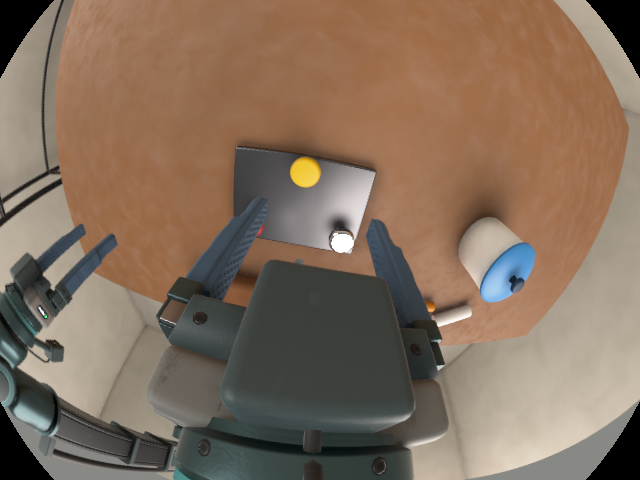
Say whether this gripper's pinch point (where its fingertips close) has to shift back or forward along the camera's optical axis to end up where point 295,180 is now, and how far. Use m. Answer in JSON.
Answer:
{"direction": "forward", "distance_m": 0.065}

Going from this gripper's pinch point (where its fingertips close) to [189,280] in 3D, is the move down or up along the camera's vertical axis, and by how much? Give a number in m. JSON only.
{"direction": "down", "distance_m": 0.033}

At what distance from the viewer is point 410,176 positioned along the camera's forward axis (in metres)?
0.262

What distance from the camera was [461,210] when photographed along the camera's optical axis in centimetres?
28.2

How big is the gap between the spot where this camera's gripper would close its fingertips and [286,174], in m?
0.117

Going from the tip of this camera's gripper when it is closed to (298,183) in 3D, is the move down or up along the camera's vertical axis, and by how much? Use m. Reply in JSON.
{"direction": "up", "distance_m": 0.045}

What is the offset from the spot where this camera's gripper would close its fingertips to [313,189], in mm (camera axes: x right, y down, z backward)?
(-7, -46, -99)

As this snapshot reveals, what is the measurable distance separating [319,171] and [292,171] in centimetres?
3.0

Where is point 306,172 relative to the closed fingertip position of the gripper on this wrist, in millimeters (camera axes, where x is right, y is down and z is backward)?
(-14, -56, -59)

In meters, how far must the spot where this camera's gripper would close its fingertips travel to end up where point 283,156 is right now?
0.121

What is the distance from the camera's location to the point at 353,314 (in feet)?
0.132

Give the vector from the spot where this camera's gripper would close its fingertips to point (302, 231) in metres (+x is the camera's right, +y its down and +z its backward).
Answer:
(-0.023, 0.006, -0.132)

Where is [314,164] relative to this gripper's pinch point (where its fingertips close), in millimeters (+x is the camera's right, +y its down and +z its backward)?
(-5, -64, -55)

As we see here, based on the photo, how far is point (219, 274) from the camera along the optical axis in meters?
0.085

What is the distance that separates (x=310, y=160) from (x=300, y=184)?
30mm

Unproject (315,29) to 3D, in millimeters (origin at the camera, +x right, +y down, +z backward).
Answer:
(-5, -245, -166)

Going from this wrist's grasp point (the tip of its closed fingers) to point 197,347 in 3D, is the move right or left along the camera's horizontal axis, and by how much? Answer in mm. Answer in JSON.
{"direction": "left", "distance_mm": 31}

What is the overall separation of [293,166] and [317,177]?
2.9cm

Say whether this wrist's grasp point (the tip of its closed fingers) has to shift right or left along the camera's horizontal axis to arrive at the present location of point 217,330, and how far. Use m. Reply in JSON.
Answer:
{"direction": "left", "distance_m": 0.028}

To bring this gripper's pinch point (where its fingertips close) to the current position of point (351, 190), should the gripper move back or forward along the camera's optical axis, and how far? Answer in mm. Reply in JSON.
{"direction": "forward", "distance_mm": 97}
